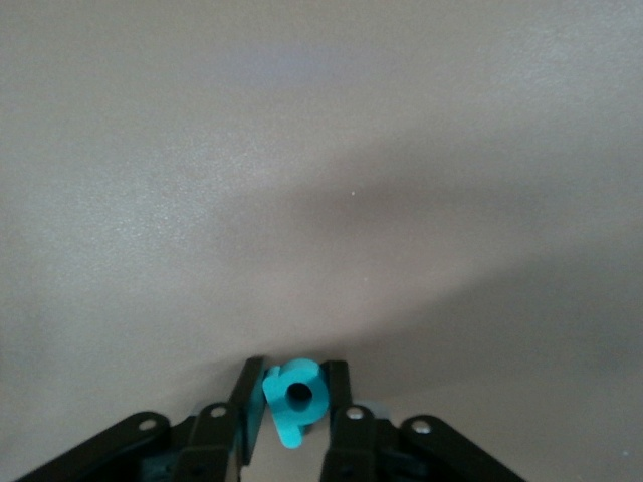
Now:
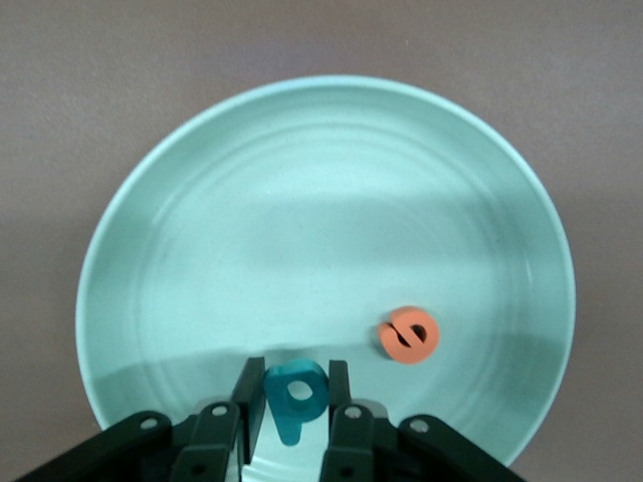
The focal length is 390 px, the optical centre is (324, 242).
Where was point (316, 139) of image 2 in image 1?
out of view
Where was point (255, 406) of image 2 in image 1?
on the gripper
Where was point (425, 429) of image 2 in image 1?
on the gripper
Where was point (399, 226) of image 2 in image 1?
out of view
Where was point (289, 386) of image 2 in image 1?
moved
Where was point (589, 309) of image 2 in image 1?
out of view
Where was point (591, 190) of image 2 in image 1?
out of view
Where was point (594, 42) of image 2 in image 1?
out of view
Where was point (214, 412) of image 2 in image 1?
on the gripper
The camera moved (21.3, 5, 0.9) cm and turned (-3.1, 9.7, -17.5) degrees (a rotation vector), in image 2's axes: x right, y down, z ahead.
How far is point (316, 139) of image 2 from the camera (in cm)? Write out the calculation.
In image 1: out of view, so can't triangulate
Estimated depth: about 15.6 cm
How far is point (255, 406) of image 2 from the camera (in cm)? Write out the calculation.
In image 1: it moves with the camera, so can't triangulate
Estimated depth: about 14.1 cm
